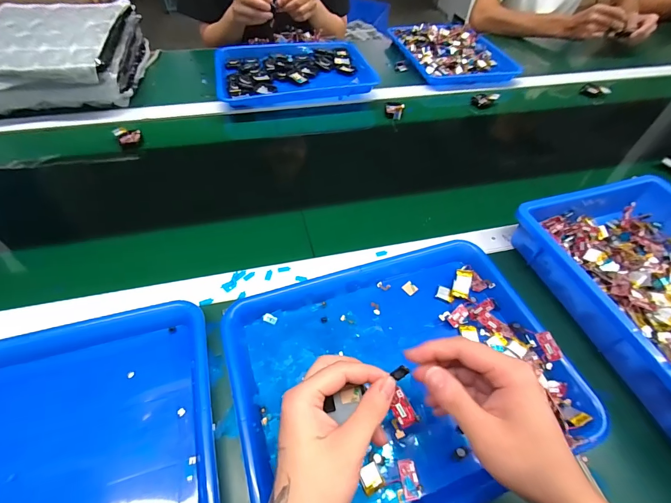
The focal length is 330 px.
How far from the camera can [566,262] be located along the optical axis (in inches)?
15.10

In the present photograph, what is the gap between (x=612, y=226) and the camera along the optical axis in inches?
18.93

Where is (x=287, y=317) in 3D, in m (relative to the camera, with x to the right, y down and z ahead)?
(-0.055, 0.077, 0.386)

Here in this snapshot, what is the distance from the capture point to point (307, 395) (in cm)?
24.0

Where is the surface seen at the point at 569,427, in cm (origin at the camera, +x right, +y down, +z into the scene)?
(22.3, 16.7, 31.6)

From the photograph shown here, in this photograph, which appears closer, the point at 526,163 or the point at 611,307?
the point at 611,307

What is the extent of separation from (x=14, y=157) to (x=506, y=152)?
1.516 m

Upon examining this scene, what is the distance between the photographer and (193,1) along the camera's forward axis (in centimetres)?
88.7

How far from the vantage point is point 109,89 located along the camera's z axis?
60.4cm

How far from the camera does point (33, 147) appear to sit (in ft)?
2.195

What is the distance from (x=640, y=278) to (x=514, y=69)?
22.38 inches

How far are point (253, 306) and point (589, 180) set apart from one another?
1.380 metres

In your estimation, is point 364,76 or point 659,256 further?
point 364,76

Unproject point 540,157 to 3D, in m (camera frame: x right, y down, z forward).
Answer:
(0.794, -0.363, 1.288)

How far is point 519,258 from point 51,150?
0.896m

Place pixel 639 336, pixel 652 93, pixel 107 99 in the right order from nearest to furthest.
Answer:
pixel 639 336 < pixel 107 99 < pixel 652 93

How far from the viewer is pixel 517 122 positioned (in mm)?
1269

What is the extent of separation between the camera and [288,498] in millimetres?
208

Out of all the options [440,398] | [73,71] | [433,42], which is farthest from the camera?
[433,42]

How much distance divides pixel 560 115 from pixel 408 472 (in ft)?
4.357

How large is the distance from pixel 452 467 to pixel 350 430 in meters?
0.139

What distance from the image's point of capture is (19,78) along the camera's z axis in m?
0.553

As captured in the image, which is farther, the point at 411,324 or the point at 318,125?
the point at 318,125
